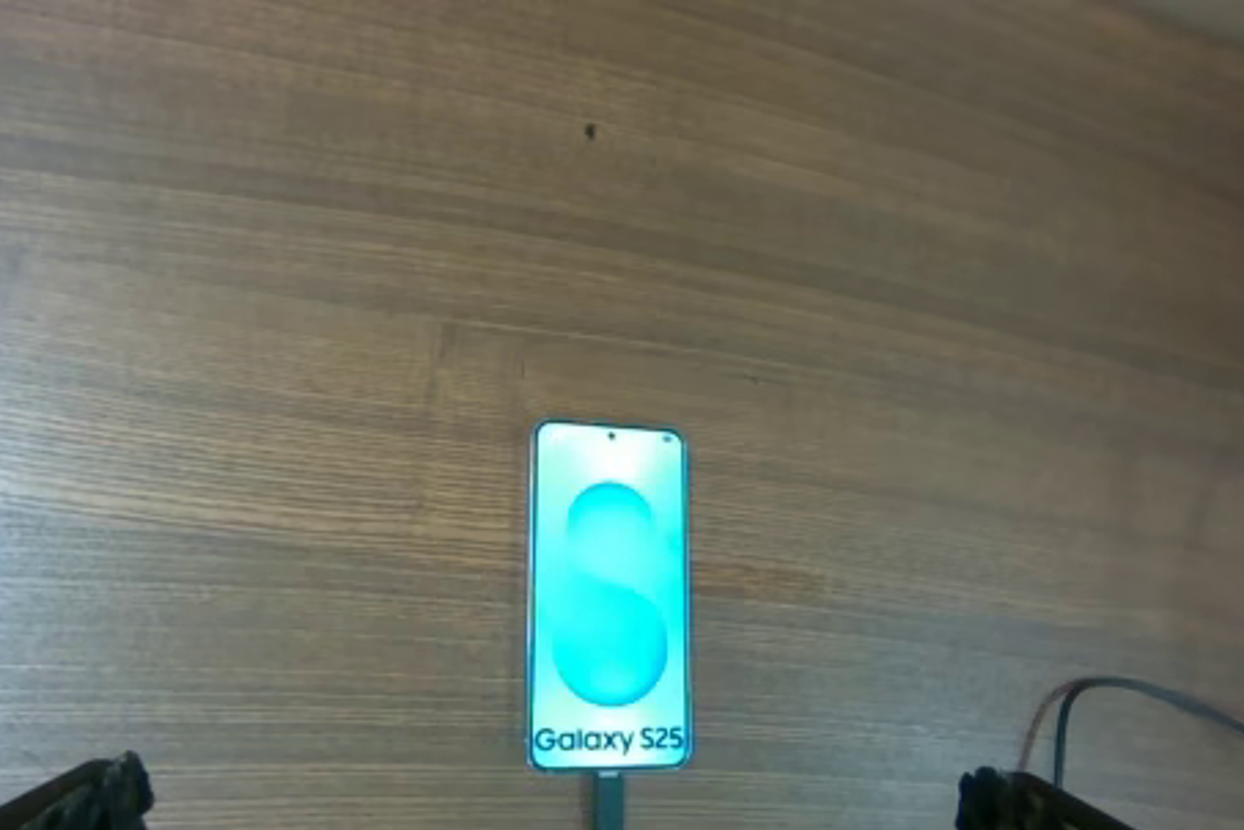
width (the phone at pixel (608, 630))	6.9 cm.
the phone at pixel (608, 630) measured length	14.4 cm.
the phone at pixel (608, 630) depth from viewpoint	37.7 cm.
